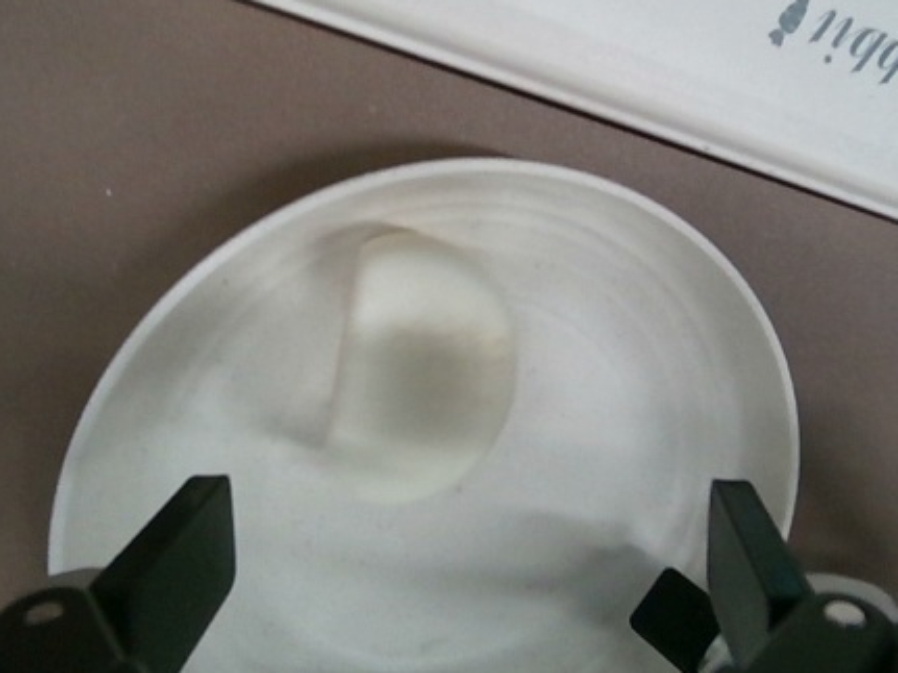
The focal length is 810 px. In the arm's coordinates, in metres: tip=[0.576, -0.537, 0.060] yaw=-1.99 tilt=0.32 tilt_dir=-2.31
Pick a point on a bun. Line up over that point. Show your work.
Bun: pixel (415, 363)
Going straight down, the gripper lands at: (419, 416)
Gap right in the picture: about -0.001 m
Gap up in the picture: about 0.016 m
Picture right, in the arm's axes = (cos(yaw), sin(yaw)) = (cos(-1.99), sin(-1.99)) = (-0.407, -0.913)
Picture up, in the arm's axes = (-sin(yaw), cos(yaw)) = (0.913, -0.407)
Move = gap right * picture right + gap up * picture up = -0.001 * (-0.407, -0.913) + 0.016 * (0.913, -0.407) = (0.015, -0.006) m
Target = tip + move = (0.576, -0.537) + (0.015, -0.006) = (0.591, -0.543) m
Length of the move = sqrt(0.015^2 + (-0.006)^2) = 0.016 m
Lined up to begin with (within 0.02 m)? 0.016 < 0.02, so yes
